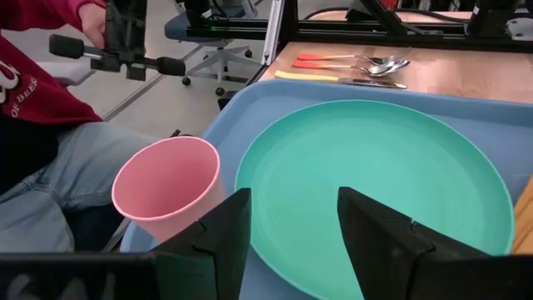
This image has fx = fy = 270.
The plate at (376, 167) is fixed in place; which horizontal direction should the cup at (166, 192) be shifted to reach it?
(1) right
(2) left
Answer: (1)
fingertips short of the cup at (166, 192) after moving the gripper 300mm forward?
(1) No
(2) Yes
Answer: (1)
